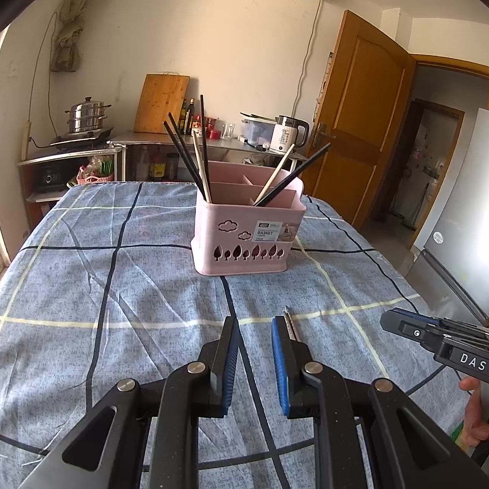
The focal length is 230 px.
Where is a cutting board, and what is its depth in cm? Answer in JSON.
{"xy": [162, 94], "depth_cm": 113.1}
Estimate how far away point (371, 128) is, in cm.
136.1
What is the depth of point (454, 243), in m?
0.716
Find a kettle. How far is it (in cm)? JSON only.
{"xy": [286, 131], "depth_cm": 117.7}
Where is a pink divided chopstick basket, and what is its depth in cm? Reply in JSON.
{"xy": [237, 238], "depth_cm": 31.0}
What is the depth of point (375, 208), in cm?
290.8
